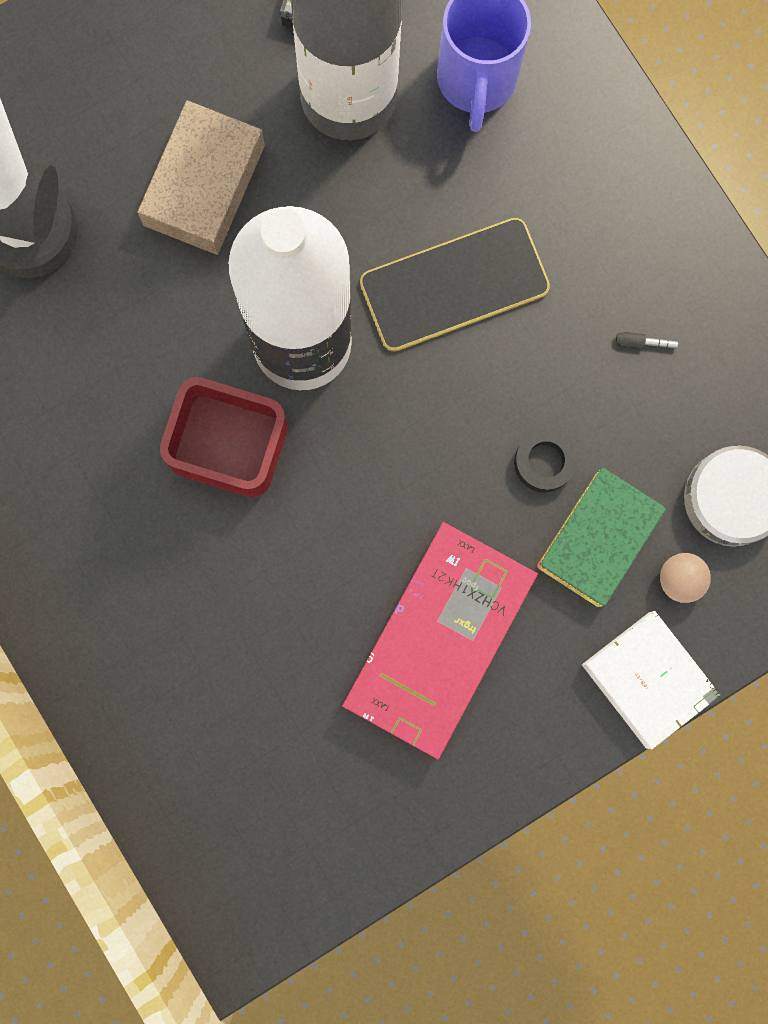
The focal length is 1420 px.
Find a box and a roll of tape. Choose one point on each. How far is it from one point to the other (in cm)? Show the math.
Box: at (440, 640), depth: about 120.3 cm
Roll of tape: at (557, 444), depth: about 124.2 cm
Offset across the image: about 19.7 cm
Depth offset = 124.2 - 120.3 = 3.9 cm
Straight-line distance = sqrt(offset across the image^2 + depth offset^2) = sqrt(19.7^2 + 3.9^2) = 20.1 cm
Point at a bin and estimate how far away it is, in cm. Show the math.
Location: (224, 437)
Edge pixels: (169, 420), (279, 453)
Apparent span = sqrt((279 - 169)^2 + (453 - 420)^2) = 115 px
Actual span: about 9.7 cm
Distance = focal length * actual span / apparent span = 1420 * 9.7 / 115 = 119.8 cm
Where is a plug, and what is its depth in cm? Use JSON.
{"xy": [642, 340], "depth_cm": 126.2}
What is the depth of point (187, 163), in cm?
124.8
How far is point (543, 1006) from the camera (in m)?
2.061
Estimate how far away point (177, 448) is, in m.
1.250
